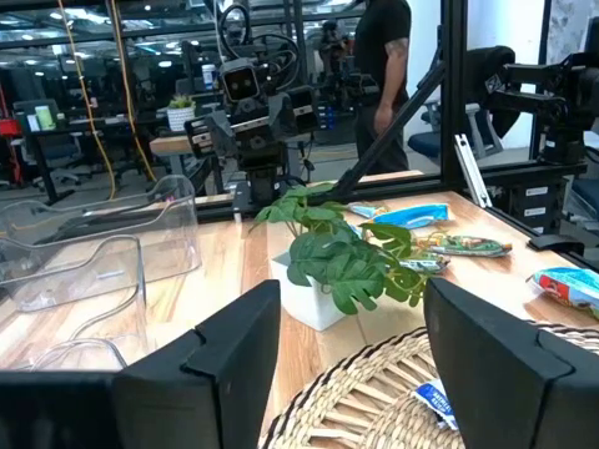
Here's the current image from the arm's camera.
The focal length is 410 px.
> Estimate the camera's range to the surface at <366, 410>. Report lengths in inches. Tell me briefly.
The surface at <366, 410> is at a depth of 11.8in.
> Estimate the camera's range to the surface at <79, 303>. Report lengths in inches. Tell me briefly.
The surface at <79, 303> is at a depth of 20.7in.
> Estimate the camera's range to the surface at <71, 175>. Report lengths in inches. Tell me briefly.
The surface at <71, 175> is at a depth of 163.2in.
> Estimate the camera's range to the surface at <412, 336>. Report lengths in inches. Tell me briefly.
The surface at <412, 336> is at a depth of 14.6in.
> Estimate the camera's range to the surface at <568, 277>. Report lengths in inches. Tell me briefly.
The surface at <568, 277> is at a depth of 15.0in.
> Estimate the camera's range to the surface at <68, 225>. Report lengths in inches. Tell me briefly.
The surface at <68, 225> is at a depth of 30.5in.
